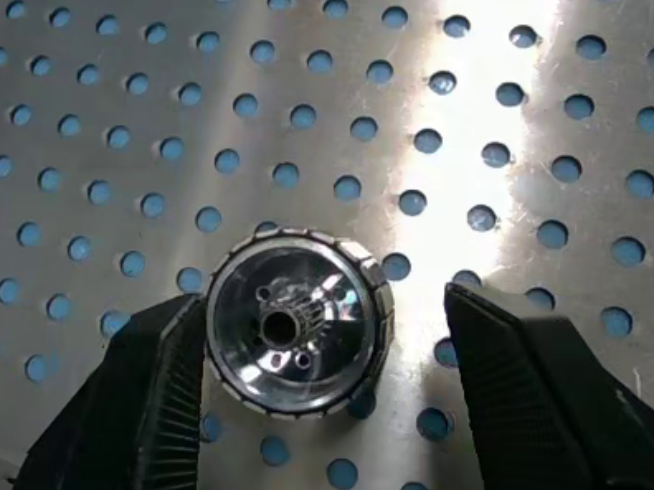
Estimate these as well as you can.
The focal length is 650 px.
[INFO] the surface at (x=355, y=317) to the surface at (x=255, y=207) straight line (inches): 1.7
[INFO] camera range to the surface at (x=382, y=103) (inches): 6.3
[INFO] camera-nearest of the surface at (x=327, y=310) and the surface at (x=227, y=192): surface at (x=327, y=310)
[INFO] depth to the surface at (x=255, y=207) (inches): 6.2
[INFO] depth reading for the surface at (x=25, y=416) (inches): 6.0
